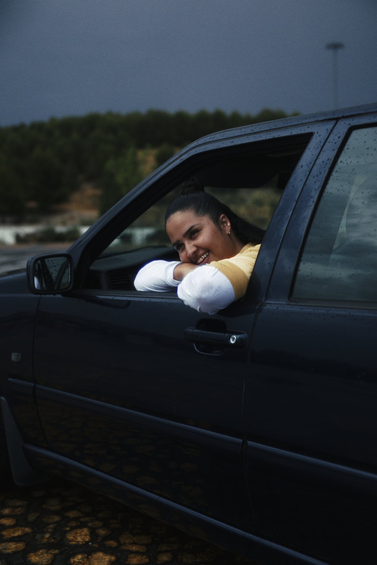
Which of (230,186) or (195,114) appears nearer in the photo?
(230,186)

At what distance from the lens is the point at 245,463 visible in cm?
156

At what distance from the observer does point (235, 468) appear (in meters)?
1.59

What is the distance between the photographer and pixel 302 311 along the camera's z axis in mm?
1485

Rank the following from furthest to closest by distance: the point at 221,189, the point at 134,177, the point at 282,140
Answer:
the point at 134,177
the point at 221,189
the point at 282,140

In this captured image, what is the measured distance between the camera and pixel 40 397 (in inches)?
91.4

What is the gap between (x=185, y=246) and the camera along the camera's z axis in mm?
2047

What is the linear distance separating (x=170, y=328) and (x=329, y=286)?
1.75 feet

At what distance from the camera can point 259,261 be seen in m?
1.65

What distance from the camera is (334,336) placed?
138cm

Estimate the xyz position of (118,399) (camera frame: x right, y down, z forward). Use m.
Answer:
(-0.25, 0.41, 1.96)

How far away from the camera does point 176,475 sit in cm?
180

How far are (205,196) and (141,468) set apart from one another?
3.35ft

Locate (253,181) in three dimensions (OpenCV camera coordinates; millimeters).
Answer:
(310, -481, 2645)

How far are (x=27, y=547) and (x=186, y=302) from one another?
1430 mm

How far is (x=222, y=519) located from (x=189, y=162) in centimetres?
119

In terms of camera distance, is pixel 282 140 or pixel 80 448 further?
pixel 80 448

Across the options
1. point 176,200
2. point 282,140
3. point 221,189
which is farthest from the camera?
point 221,189

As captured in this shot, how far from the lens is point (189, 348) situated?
5.58 feet

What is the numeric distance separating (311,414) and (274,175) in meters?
1.44

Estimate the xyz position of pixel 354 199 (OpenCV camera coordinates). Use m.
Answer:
(0.45, -0.23, 1.51)

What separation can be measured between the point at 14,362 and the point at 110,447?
647 millimetres

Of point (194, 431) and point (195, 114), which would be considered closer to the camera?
point (194, 431)
